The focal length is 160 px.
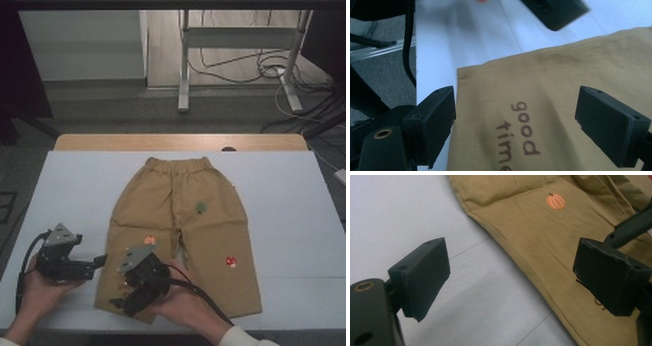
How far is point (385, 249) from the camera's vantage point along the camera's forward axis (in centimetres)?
14.3

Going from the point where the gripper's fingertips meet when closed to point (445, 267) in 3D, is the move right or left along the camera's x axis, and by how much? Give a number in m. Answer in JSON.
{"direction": "left", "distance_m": 0.038}

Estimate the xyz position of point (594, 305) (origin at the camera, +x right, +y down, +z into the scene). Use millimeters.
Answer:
(84, 40, 137)

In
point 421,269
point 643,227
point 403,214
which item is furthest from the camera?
point 403,214

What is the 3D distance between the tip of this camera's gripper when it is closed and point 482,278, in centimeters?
4.4

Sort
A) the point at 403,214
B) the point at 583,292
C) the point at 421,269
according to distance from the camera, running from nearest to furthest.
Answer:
1. the point at 421,269
2. the point at 583,292
3. the point at 403,214

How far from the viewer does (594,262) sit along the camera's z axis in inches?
3.14

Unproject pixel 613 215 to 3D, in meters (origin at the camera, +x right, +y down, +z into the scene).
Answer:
(0.142, -0.058, 0.195)

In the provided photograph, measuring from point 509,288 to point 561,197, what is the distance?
5.63 inches

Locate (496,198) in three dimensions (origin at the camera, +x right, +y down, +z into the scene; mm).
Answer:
(-6, -73, 182)

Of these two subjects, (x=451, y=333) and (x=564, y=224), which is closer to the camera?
(x=451, y=333)

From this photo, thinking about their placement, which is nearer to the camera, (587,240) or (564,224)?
(587,240)

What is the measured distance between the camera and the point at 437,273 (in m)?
0.086

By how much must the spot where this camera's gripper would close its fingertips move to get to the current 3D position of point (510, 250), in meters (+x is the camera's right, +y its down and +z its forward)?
(0.004, -0.006, 0.045)

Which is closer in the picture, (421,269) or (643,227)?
(421,269)

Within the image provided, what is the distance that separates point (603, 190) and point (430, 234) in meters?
0.220

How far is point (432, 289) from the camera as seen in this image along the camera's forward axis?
81 mm

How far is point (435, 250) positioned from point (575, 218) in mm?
169

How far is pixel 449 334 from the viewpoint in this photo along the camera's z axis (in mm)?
115

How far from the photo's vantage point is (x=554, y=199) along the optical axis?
196mm

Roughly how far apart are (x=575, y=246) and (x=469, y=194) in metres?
0.133

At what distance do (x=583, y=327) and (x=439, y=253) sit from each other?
0.125m

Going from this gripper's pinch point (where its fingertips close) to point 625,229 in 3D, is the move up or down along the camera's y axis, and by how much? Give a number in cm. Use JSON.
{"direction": "up", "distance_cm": 2.0}

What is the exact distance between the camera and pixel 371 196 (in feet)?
0.563

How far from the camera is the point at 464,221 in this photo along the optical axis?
16.9 centimetres

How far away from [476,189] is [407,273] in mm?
149

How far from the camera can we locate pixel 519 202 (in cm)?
18.9
